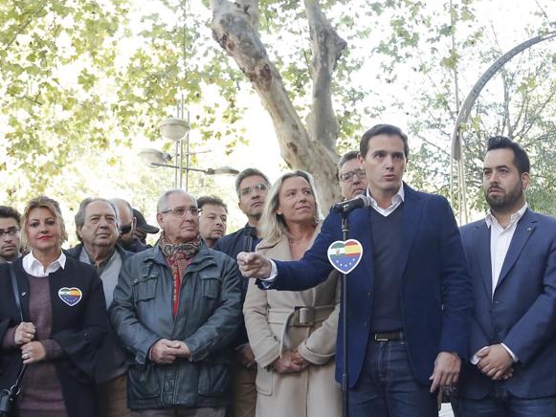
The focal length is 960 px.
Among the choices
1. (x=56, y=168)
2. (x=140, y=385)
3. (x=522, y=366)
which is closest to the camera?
(x=522, y=366)

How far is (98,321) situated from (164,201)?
992 millimetres

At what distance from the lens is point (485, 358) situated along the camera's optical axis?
5.11 meters

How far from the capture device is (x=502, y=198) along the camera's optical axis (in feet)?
18.1

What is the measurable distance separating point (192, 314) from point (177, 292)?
18cm

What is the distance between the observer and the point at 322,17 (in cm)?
1407

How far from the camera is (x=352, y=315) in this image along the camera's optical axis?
204 inches

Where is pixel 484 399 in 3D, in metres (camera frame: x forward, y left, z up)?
(5.22, -1.14, -1.05)

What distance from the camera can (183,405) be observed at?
6.02m

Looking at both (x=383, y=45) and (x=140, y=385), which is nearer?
(x=140, y=385)

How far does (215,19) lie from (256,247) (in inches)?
290

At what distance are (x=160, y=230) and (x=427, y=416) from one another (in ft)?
8.72

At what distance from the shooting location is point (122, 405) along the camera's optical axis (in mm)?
6481

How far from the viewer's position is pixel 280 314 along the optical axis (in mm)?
6021

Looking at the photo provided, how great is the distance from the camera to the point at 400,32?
1637cm

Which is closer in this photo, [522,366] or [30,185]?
[522,366]

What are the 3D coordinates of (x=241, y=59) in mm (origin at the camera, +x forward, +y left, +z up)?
(12989, 475, 1987)

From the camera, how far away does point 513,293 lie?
17.5 ft

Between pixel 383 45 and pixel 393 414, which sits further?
pixel 383 45

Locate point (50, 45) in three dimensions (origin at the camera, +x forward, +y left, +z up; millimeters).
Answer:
(17073, 3872, 2800)

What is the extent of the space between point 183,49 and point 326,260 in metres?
12.5

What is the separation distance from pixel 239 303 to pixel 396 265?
4.65ft

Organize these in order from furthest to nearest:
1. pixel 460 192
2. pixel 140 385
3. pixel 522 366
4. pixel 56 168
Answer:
1. pixel 56 168
2. pixel 460 192
3. pixel 140 385
4. pixel 522 366
